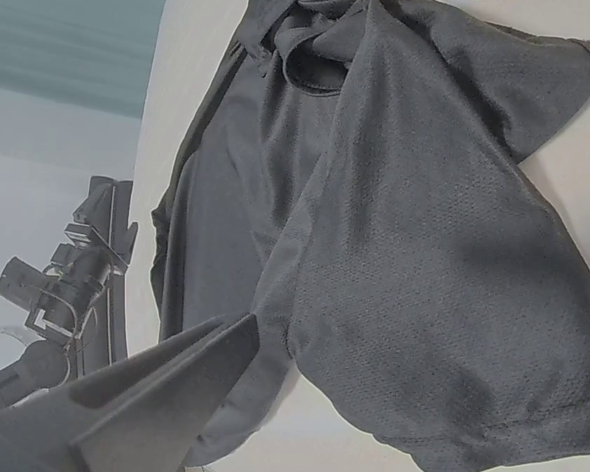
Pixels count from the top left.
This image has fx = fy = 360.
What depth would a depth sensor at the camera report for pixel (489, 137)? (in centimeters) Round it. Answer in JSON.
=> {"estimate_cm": 11}
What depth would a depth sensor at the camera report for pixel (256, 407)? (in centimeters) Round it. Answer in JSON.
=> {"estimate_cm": 27}
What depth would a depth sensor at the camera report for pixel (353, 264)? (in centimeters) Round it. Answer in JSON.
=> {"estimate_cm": 17}
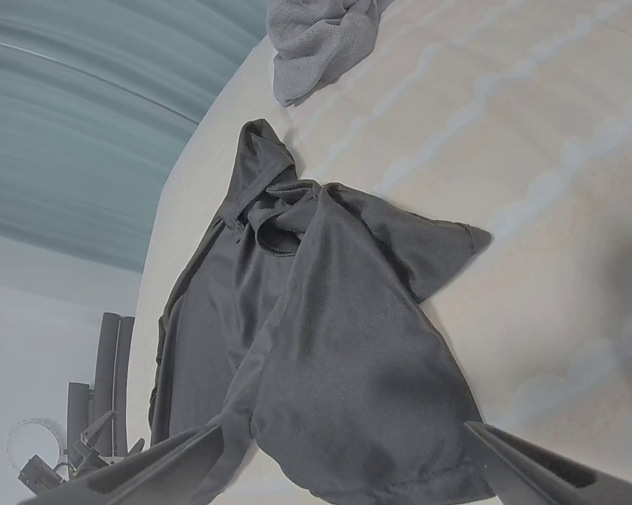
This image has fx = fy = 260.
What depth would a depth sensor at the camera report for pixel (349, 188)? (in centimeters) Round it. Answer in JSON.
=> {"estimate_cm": 19}
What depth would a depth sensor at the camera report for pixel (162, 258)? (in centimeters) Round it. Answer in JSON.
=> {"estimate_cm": 71}
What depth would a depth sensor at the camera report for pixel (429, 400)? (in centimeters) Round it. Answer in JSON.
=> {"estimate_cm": 10}
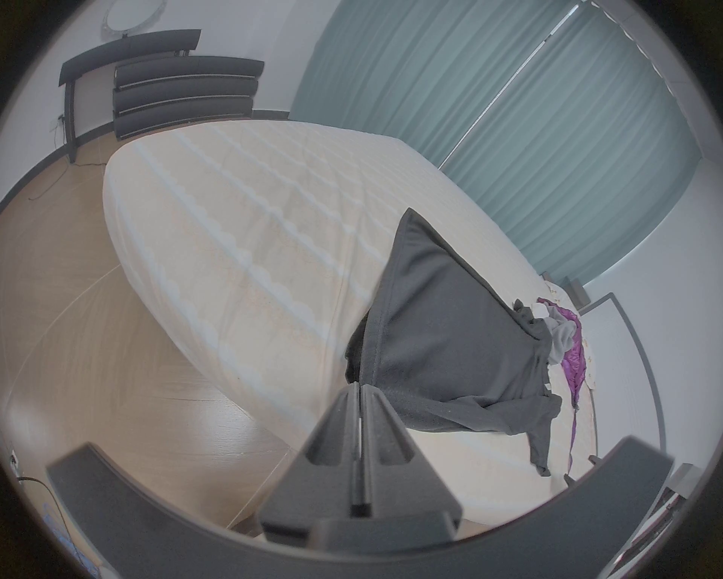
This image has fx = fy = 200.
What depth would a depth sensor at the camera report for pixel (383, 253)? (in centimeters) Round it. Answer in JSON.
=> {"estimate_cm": 30}
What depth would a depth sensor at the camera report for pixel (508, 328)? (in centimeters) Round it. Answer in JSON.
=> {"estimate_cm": 37}
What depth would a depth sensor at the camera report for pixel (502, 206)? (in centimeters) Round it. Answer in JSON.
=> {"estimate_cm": 128}
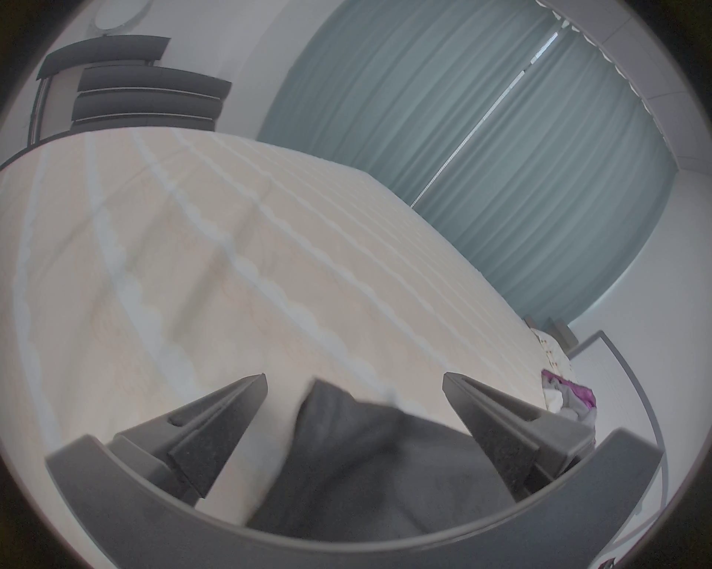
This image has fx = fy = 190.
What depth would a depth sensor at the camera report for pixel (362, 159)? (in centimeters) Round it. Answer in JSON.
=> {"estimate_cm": 130}
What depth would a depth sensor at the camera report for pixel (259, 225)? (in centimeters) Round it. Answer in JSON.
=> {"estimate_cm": 17}
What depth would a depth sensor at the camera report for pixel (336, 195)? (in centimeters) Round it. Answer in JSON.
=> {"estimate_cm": 37}
